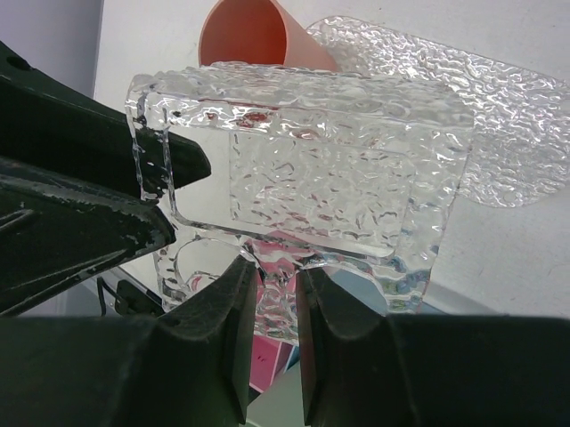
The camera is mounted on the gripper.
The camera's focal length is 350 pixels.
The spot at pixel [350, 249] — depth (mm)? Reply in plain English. Relative to the camera, the spot at pixel [350, 249] sits at a depth of 115 mm.
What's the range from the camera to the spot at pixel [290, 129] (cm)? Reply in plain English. From the lens, the spot at pixel [290, 129] is about 10.1 cm away.
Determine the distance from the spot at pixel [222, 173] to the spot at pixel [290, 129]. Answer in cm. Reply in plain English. Straight-line distance, the spot at pixel [222, 173] to the spot at pixel [290, 129]: 3.0 cm.
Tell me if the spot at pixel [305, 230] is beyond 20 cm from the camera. no
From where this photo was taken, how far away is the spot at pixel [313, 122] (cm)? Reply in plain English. Relative to the camera, the spot at pixel [313, 122] sits at a depth of 9.8 cm.
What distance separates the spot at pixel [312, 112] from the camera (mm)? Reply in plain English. The range from the camera to the spot at pixel [312, 112] is 97 mm.
